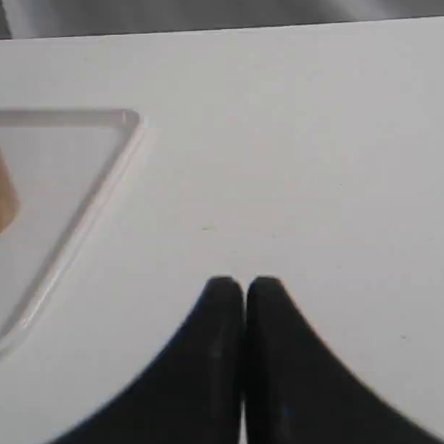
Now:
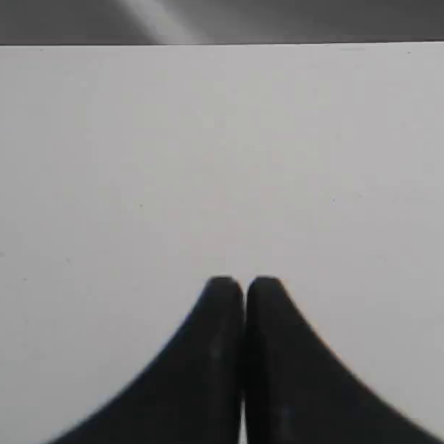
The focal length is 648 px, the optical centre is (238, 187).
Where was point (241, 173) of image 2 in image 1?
out of view
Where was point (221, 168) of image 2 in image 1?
[427, 148]
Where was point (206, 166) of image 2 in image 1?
[410, 146]
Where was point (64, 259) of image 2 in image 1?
[271, 235]
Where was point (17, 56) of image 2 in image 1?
[220, 40]
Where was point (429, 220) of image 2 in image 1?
out of view
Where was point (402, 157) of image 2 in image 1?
out of view
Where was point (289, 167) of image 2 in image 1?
out of view
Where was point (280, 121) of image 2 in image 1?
out of view
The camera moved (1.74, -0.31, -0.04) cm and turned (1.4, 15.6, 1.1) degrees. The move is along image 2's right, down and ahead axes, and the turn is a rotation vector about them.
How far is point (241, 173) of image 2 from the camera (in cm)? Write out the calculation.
Same point in image 1: out of view, so can't triangulate
Depth by eye ≈ 48.2 cm
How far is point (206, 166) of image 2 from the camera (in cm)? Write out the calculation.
Same point in image 1: (410, 146)
Lens distortion: small
Corrected for the turn = (410, 146) rotated by (-1.4, -15.6, -1.1) degrees = (229, 162)
Shift in x = 229 − 206 = 23 px
Pixels from centre = 229 − 238 = -9 px
Depth = (focal length × move right − pixels from centre × move ahead) ÷ shift = (648 × 1.74 − (-9) × (-0.04)) ÷ 23 = (1127.52 − 0.36) ÷ 23 = 1127.16 ÷ 23 = 49.0 cm
